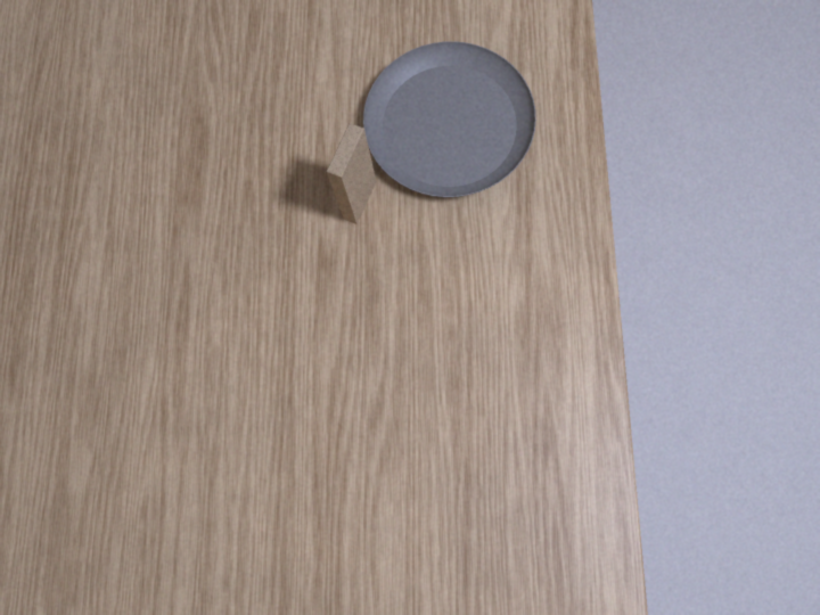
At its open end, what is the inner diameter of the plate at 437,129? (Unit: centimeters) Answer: About 17.3 cm.
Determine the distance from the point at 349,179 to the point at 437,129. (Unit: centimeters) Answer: About 15.1 cm.
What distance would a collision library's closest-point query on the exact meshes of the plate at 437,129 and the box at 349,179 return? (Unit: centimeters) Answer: About 1.0 cm.
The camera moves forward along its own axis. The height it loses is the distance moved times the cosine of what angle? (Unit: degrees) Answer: About 15°.
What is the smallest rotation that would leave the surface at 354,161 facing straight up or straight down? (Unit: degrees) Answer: About 89°.
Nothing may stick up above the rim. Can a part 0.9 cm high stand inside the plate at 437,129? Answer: Yes.
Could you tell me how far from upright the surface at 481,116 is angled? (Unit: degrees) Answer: About 90°.
